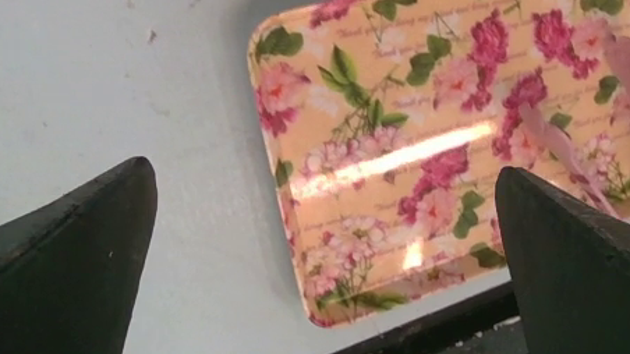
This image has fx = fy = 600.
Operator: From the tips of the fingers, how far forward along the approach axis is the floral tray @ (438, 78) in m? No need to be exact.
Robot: 0.18 m
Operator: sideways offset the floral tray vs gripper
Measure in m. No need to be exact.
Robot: right: 0.07 m
